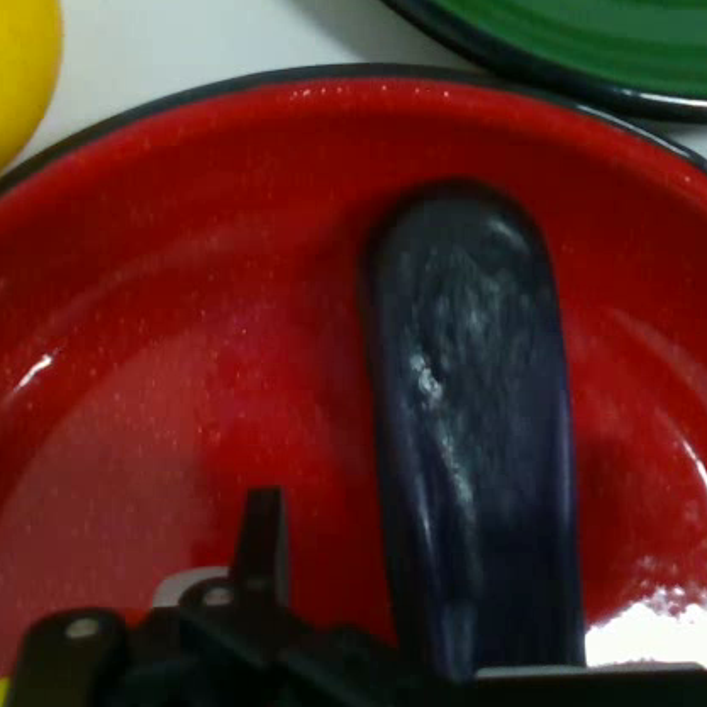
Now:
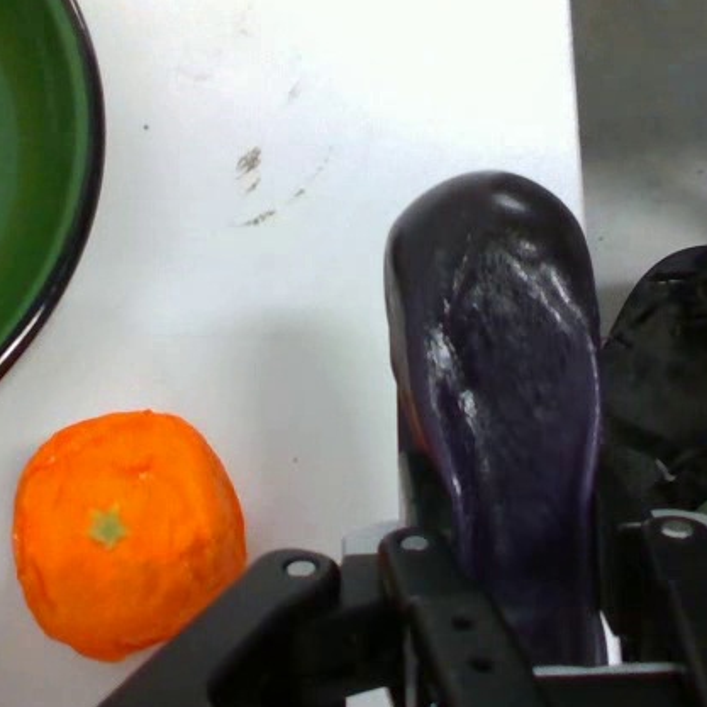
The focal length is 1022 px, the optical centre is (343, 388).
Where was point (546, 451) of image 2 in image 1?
moved
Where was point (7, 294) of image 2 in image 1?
out of view
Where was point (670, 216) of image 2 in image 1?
out of view
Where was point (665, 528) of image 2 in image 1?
on the gripper
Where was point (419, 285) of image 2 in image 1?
moved
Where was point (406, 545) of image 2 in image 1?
on the gripper
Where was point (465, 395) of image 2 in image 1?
moved
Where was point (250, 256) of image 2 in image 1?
out of view
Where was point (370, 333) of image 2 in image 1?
out of view
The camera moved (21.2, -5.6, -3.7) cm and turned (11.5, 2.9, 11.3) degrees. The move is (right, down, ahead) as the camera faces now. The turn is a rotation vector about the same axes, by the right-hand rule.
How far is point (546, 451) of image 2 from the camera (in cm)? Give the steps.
Same point in image 1: it moved, so can't triangulate
Estimated depth ≈ 17.1 cm
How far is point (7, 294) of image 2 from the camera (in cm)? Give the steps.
Same point in image 1: out of view, so can't triangulate
Estimated depth ≈ 28.6 cm
